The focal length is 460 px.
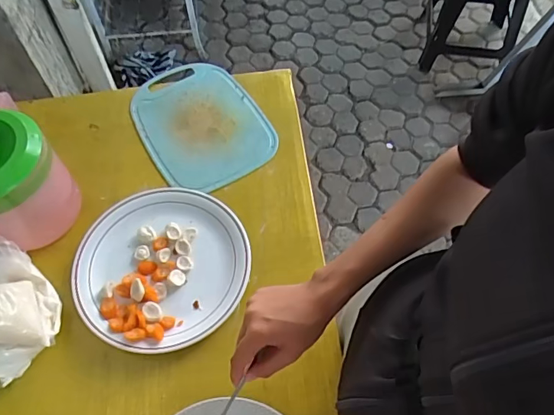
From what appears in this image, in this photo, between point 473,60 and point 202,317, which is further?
point 473,60

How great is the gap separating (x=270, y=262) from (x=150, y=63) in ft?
5.233

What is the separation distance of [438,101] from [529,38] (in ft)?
1.264

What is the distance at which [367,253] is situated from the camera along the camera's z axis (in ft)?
1.489

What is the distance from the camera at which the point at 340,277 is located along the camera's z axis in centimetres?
45.0

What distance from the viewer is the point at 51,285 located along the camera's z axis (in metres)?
0.589

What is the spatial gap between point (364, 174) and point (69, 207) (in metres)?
1.215

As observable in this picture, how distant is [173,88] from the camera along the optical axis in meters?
0.790

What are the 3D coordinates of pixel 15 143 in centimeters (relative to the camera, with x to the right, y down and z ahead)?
(-31.8, -7.8, 56.3)

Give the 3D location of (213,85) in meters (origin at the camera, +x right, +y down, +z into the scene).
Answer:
(-0.107, -0.206, 0.783)

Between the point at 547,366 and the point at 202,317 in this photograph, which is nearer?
the point at 547,366

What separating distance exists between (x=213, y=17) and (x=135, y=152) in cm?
174.2

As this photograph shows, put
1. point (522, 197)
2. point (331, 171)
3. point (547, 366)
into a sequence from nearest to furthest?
point (547, 366), point (522, 197), point (331, 171)

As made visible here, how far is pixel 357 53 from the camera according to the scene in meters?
2.095

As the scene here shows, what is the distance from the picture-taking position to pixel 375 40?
2170mm

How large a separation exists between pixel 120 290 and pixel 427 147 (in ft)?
4.706

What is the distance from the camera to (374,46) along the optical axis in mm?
2142

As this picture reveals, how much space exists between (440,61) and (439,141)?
0.426m

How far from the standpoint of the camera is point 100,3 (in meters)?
2.029

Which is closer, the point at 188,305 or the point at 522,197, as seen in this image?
the point at 522,197

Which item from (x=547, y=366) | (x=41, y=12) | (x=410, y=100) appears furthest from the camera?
(x=410, y=100)

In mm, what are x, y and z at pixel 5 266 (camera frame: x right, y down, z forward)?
(-335, 73, 573)

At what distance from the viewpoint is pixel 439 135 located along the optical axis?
1.801m
